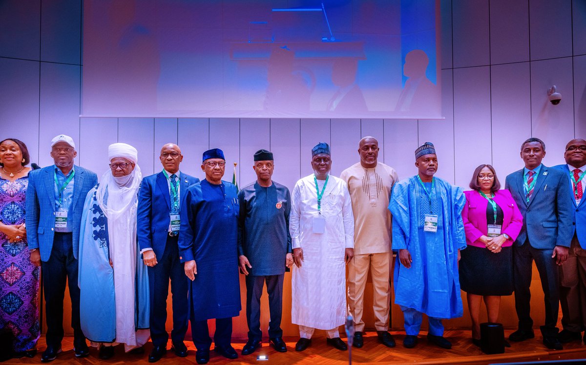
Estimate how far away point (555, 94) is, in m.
4.480
